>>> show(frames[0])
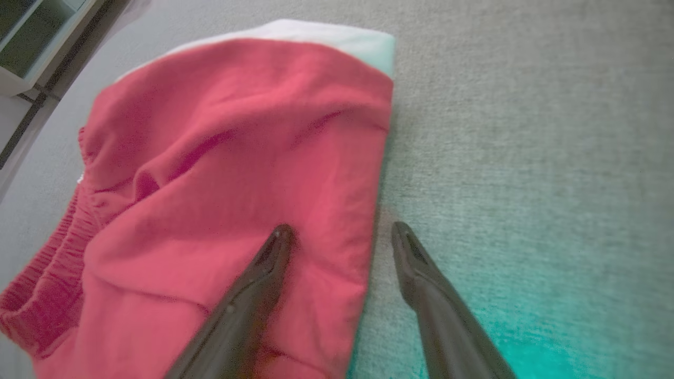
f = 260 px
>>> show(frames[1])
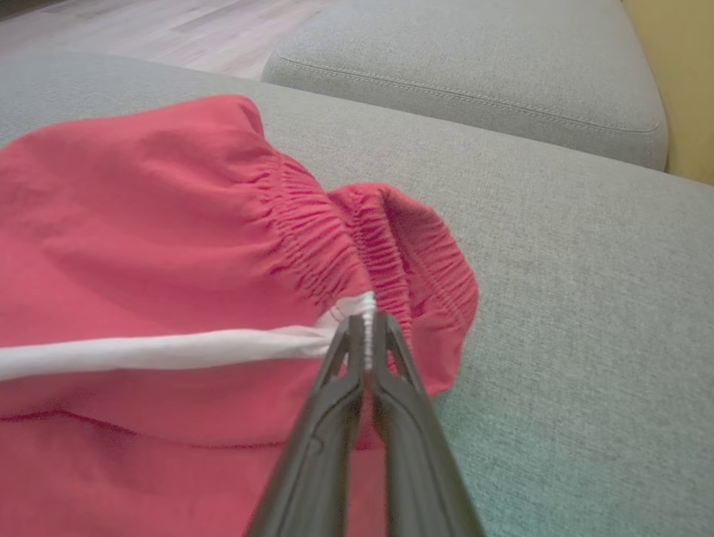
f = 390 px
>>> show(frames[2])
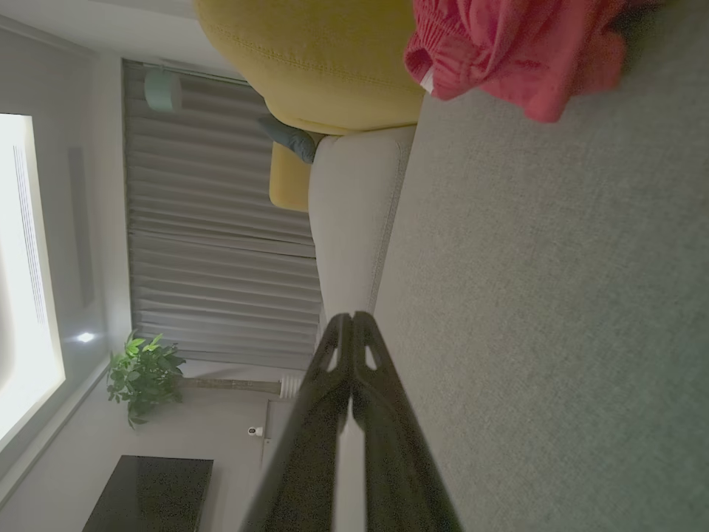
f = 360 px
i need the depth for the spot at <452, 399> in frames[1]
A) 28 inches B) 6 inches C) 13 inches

B

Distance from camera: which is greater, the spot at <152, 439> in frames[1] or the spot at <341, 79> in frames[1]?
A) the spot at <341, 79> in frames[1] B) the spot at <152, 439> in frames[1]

A

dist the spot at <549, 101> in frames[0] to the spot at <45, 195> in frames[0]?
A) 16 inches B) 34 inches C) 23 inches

A

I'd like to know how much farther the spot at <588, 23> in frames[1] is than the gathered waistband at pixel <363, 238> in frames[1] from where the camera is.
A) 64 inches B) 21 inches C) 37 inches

B

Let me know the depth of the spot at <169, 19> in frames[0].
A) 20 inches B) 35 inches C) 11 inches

C

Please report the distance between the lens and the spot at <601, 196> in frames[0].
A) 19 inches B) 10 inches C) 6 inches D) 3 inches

D

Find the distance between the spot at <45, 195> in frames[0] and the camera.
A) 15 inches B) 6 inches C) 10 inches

C

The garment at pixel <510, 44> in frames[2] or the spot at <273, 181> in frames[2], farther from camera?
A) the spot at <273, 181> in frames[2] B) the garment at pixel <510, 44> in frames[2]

A

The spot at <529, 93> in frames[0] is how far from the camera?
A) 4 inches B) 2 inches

A

